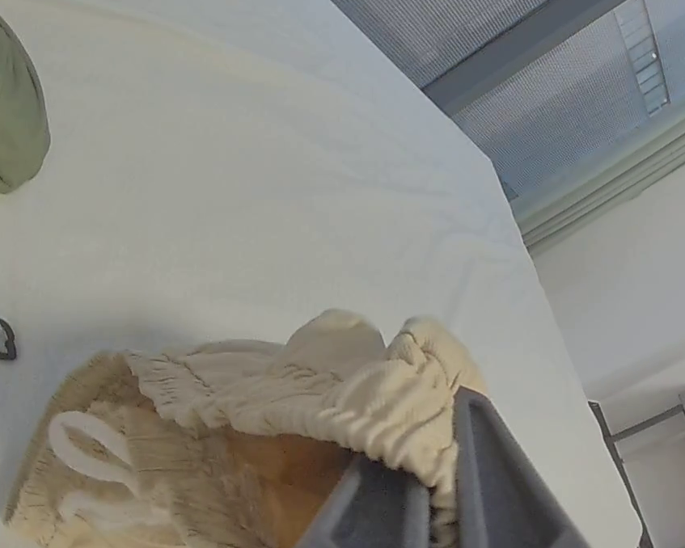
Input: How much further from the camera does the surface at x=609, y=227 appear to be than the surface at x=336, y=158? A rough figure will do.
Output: 4 feet
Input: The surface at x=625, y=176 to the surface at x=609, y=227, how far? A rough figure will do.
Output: 1 foot
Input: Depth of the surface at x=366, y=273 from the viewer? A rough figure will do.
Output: 2 feet
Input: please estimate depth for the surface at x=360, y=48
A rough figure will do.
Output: 3 feet
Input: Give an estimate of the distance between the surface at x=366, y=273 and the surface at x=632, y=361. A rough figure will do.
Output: 6 feet
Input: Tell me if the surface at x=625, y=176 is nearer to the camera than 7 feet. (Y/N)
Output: Y
